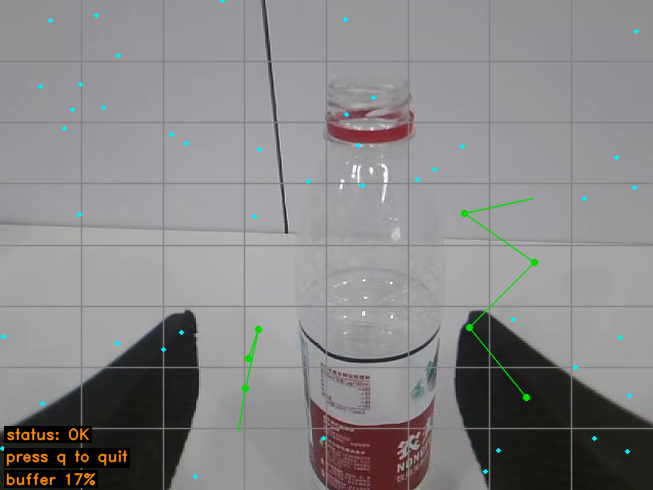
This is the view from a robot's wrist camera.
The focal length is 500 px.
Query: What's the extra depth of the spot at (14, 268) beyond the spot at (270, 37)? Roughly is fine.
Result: about 72 mm
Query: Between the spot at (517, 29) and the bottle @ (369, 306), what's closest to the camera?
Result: the bottle @ (369, 306)
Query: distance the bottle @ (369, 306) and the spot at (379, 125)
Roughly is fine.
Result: about 69 mm
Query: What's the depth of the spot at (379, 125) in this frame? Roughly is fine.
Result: about 166 mm
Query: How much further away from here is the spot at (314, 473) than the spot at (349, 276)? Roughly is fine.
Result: about 63 mm
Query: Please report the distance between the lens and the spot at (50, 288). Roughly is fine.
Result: about 475 mm
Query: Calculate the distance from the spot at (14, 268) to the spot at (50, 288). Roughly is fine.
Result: about 66 mm
